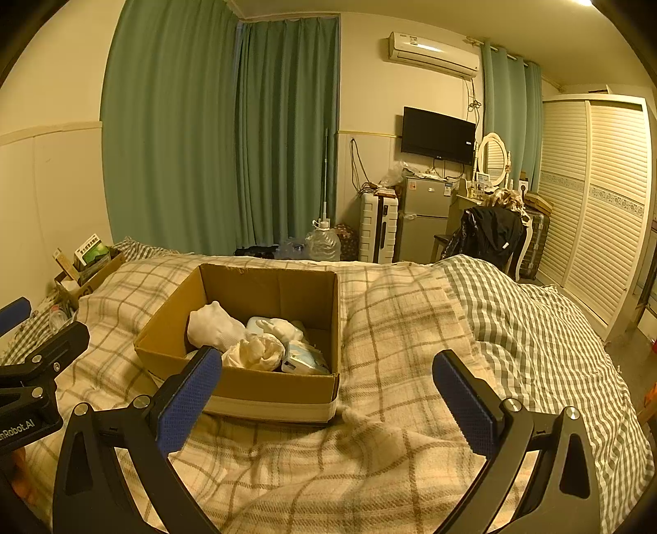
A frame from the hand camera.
Where along the depth axis is the point at (x=373, y=273), counting from the camera in inches? Format: JSON
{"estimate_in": 20.8}
Which would the camera see as farther away: the point at (x=288, y=222) or the point at (x=192, y=472)? Format: JSON
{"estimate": "point at (x=288, y=222)"}
What's the camera depth reading for the point at (x=292, y=254) in inches? Format: JSON
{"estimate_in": 77.0}
The point at (x=382, y=413) or the point at (x=455, y=177), farther from camera? Format: JSON
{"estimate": "point at (x=455, y=177)"}
The point at (x=382, y=413) from the point at (x=373, y=273), distance in inches? Format: JSON
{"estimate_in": 13.1}
